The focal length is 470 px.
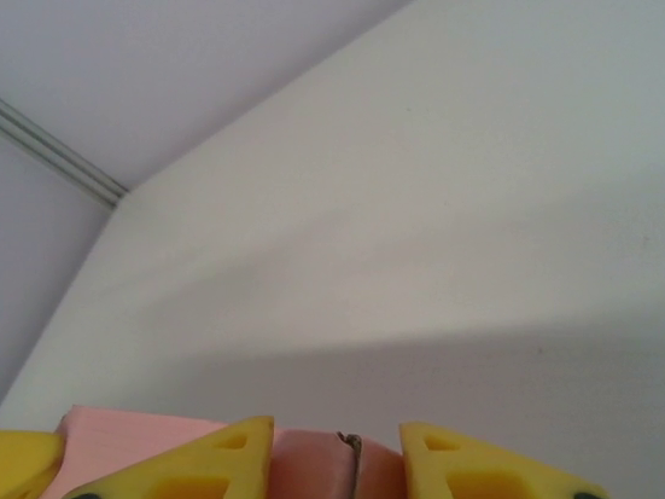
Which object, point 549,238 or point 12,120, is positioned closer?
point 549,238

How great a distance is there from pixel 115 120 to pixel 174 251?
13.10 inches

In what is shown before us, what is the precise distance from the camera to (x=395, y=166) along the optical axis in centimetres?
30.3

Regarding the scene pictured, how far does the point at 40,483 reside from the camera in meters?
0.167

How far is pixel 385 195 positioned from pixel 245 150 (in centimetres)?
26.5

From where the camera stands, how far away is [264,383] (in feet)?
0.870

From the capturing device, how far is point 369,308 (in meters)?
0.243

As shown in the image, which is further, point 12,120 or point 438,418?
point 12,120

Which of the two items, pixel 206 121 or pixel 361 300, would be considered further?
pixel 206 121

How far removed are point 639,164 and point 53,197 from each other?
2.635 feet

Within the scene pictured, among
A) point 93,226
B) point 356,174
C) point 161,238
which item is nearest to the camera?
point 356,174

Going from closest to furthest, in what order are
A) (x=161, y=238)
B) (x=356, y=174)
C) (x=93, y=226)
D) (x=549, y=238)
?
(x=549, y=238) → (x=356, y=174) → (x=161, y=238) → (x=93, y=226)

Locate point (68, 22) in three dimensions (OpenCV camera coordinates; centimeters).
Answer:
(-31.9, -27.4, 57.0)

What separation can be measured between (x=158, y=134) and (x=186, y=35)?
0.194m

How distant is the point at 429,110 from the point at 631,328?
7.93 inches

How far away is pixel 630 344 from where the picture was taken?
152 mm

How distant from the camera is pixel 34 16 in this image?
0.573 m

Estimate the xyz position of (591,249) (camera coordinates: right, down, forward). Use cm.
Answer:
(10.0, 0.0, 18.0)

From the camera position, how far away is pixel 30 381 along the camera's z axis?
0.561m

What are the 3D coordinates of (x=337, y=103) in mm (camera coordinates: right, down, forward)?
(4, -129, 419)

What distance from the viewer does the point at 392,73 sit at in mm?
380

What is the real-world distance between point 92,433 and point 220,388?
12.5 centimetres

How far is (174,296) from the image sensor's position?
419mm
